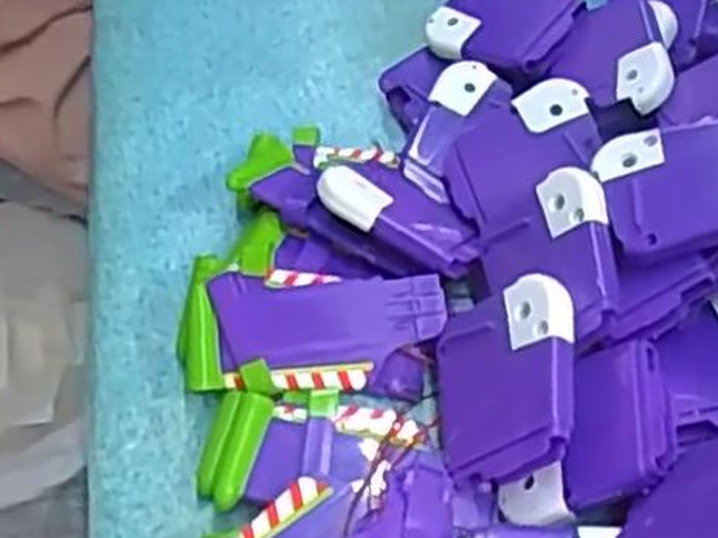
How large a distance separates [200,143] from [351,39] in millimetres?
90

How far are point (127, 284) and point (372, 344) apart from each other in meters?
0.107

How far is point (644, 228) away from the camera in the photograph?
0.341 meters

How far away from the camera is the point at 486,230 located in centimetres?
38.5

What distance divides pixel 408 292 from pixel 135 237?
125 mm

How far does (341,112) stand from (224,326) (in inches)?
5.30

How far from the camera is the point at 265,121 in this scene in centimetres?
46.7

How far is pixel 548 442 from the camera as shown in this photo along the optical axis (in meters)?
0.322

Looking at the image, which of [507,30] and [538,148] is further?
[507,30]

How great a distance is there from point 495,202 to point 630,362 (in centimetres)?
8.1

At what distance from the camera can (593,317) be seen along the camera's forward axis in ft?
1.118

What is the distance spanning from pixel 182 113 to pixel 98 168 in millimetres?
43

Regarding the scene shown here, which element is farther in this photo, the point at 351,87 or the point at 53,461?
the point at 53,461

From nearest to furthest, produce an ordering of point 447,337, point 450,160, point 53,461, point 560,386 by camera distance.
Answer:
point 560,386 < point 447,337 < point 450,160 < point 53,461

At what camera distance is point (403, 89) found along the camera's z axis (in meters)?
0.450

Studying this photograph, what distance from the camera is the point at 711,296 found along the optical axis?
35.5 cm

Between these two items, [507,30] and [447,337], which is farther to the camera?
[507,30]

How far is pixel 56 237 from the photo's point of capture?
90.4 centimetres

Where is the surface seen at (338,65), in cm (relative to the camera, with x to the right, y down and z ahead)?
(-0.9, -9.6, 48.3)

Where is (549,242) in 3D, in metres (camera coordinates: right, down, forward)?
(0.067, -0.010, 0.361)

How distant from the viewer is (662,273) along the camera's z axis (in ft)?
1.127

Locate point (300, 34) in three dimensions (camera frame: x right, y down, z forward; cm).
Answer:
(-2.8, -11.3, 49.7)

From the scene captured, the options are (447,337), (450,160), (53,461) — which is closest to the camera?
(447,337)
